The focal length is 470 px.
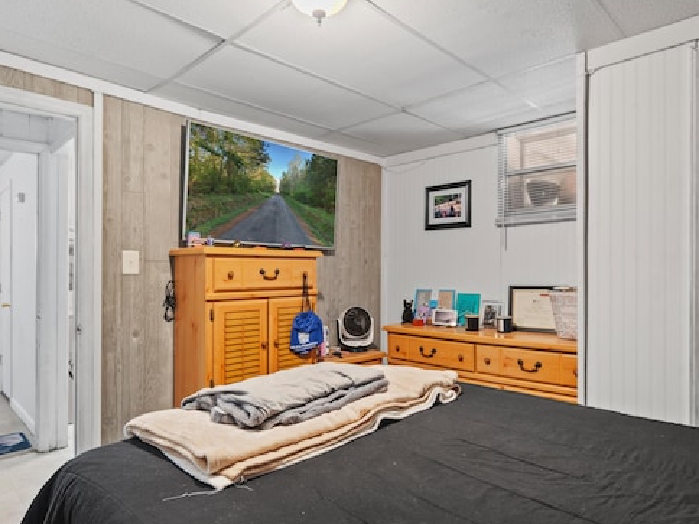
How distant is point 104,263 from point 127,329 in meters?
0.42

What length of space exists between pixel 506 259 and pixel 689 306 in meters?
1.60

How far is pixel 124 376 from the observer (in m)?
2.79

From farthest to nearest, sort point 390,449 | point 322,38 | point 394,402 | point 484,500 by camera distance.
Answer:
point 322,38 → point 394,402 → point 390,449 → point 484,500

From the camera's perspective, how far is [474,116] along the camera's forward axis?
3324 mm

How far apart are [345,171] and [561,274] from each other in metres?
1.99

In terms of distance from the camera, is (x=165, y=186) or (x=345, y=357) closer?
(x=165, y=186)

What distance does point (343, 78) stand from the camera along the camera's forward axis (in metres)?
2.69

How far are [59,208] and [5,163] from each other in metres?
2.24

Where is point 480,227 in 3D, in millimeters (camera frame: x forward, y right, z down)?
(3814, 1075, -284)

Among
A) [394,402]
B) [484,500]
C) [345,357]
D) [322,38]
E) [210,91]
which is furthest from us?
[345,357]

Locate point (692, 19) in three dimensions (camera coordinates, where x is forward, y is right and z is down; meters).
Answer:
(2.07, 1.53, -1.08)

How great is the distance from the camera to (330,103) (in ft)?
10.1

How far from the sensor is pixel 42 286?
3.24m

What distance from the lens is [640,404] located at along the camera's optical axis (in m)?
2.22

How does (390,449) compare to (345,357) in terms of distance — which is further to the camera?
(345,357)

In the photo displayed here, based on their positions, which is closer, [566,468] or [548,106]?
[566,468]

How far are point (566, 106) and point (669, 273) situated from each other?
1.47m

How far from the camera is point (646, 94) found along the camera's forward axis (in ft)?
7.30

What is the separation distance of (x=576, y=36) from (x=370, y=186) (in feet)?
7.86

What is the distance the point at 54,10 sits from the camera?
6.54ft

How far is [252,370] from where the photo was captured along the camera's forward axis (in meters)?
2.95

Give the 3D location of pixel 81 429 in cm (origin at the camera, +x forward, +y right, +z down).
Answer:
(264, -151, 95)
